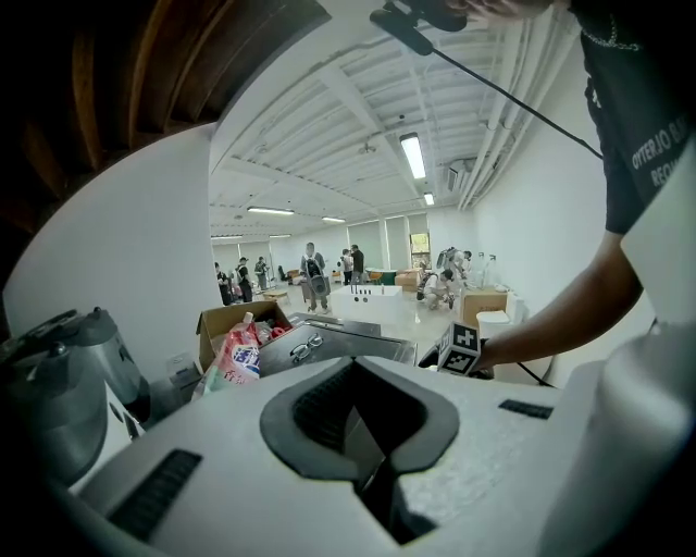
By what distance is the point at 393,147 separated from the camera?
1766 mm

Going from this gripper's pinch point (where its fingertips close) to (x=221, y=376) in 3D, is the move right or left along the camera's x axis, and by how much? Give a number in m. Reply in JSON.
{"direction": "left", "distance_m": 0.287}

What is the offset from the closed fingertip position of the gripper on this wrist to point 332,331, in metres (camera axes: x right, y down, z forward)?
(-0.084, 0.178, 0.566)

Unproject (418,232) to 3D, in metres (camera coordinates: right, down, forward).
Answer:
(2.088, -1.375, 4.755)

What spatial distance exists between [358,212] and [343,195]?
1.303m

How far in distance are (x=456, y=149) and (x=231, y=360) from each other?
130.88 inches

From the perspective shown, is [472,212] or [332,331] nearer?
[332,331]

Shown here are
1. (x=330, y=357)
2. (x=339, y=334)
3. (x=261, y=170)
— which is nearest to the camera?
(x=330, y=357)

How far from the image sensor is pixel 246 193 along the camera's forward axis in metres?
2.841

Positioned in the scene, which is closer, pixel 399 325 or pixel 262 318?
pixel 262 318

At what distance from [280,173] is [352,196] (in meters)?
2.206

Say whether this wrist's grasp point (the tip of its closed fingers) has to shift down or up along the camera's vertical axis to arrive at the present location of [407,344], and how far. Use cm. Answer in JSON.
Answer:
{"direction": "down", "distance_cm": 17.6}

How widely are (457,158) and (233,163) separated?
3.486m

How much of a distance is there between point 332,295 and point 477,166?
143.75 inches

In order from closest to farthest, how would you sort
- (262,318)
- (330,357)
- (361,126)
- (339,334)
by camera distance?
(330,357) < (339,334) < (262,318) < (361,126)

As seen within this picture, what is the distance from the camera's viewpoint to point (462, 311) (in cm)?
241.8

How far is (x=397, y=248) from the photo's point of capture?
5074mm

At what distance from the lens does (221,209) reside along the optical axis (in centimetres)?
321.2

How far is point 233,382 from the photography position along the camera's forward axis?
0.281 metres

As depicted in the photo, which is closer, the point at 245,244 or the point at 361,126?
the point at 361,126

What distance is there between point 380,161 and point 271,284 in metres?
4.815

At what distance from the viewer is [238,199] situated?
10.015 feet

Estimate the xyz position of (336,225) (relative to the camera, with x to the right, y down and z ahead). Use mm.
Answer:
(-445, -1683, 5249)

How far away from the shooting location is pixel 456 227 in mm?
4229

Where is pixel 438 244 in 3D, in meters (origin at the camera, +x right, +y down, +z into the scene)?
(2.672, -0.988, 4.569)

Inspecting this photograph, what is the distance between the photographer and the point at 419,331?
279.0 centimetres

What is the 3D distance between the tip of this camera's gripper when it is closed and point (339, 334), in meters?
0.563
